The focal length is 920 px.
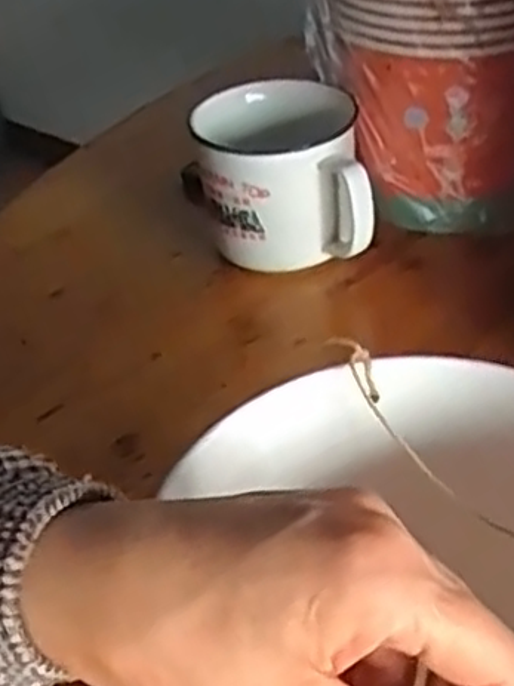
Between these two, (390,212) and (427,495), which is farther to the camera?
(390,212)

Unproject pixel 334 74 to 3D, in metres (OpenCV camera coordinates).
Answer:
(0.052, -0.179, 0.626)

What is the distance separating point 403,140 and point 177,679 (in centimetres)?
46.2

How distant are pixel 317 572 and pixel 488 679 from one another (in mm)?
50

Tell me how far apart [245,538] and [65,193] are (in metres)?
0.54

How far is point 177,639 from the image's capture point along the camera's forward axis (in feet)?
0.66

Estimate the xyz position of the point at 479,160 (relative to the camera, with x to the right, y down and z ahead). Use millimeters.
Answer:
(145, -118, 604)

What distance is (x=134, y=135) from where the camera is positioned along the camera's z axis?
0.82 metres

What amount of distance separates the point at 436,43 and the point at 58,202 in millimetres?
305

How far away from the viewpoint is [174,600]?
0.20 m

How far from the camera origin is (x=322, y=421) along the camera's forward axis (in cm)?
33.1

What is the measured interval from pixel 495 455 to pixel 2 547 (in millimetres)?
174

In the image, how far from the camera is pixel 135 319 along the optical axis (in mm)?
594

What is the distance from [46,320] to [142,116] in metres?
0.33

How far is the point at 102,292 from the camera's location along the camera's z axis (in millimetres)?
626

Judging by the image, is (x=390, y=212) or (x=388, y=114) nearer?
(x=388, y=114)

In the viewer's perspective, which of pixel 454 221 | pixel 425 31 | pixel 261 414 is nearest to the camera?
pixel 261 414

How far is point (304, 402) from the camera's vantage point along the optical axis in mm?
329

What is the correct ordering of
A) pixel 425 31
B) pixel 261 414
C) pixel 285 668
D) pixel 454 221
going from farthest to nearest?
pixel 454 221
pixel 425 31
pixel 261 414
pixel 285 668

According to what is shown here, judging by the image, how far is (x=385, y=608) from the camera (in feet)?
0.66

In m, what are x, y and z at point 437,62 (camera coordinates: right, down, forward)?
(0.107, -0.164, 0.550)

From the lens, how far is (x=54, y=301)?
625 millimetres
